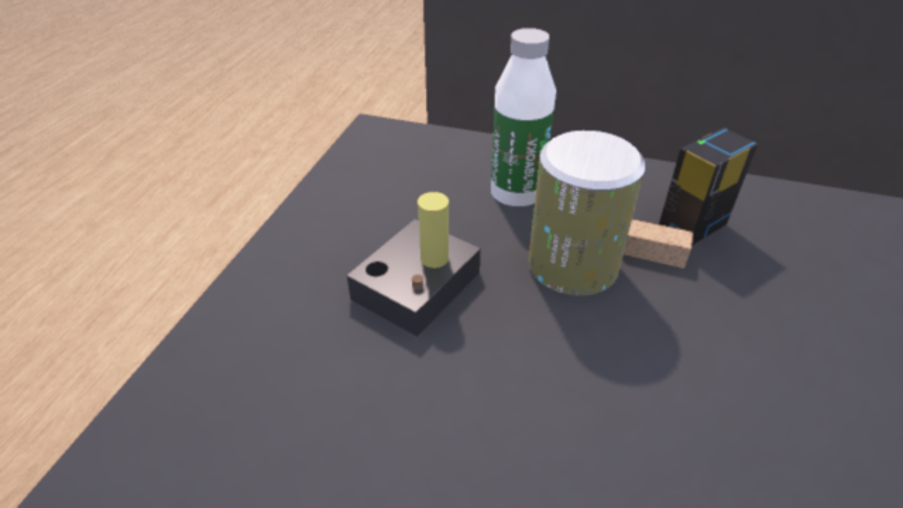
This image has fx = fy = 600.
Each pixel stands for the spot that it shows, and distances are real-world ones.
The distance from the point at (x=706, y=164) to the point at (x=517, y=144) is 15.3 cm.
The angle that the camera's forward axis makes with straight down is 48°.
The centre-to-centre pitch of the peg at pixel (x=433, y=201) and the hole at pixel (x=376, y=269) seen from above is 4.6 cm.
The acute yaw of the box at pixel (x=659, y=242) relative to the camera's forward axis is 70°.
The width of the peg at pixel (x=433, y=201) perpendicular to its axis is 2.2 cm.
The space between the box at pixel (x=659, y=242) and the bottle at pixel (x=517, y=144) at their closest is 8.6 cm.
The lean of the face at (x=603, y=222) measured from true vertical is 0°.
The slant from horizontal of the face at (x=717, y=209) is 90°.
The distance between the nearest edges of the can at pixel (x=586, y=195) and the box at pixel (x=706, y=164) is 6.0 cm.
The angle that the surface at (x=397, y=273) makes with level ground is 0°.
